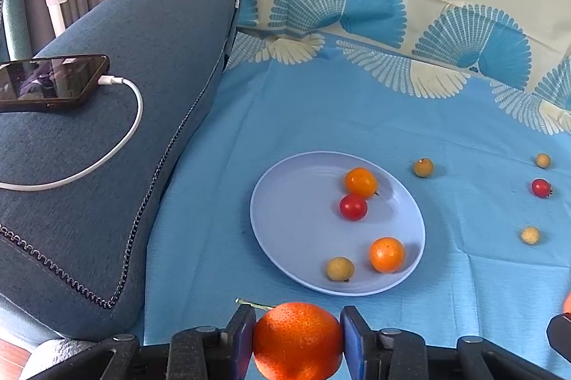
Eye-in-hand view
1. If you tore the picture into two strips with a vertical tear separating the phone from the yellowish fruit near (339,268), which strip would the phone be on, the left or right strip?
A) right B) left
B
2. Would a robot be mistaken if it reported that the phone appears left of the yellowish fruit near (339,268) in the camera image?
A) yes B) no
B
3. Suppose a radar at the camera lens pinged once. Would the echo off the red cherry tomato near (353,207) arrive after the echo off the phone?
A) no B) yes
B
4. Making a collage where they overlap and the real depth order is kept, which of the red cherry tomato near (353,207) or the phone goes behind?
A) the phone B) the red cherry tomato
B
